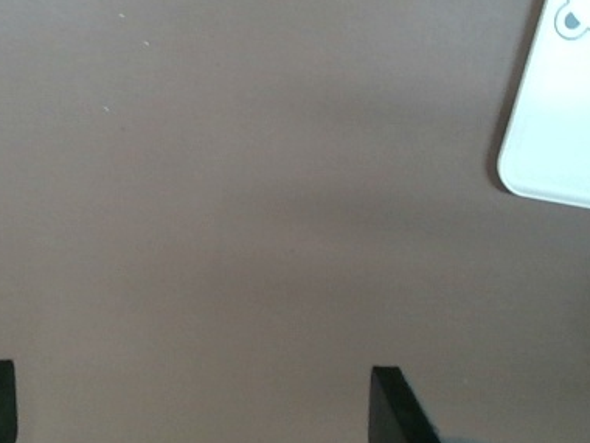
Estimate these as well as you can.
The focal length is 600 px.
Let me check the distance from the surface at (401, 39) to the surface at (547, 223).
Somewhere around 24.6 cm.
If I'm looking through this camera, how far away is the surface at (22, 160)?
Depth: 53.7 cm.
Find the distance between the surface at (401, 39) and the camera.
Somewhere near 56.1 cm.
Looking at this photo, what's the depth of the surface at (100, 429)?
The camera is 63.6 cm from the surface at (100, 429).
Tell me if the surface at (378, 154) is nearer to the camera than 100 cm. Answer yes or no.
Yes.
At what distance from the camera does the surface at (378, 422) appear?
Somewhere near 14.9 cm.
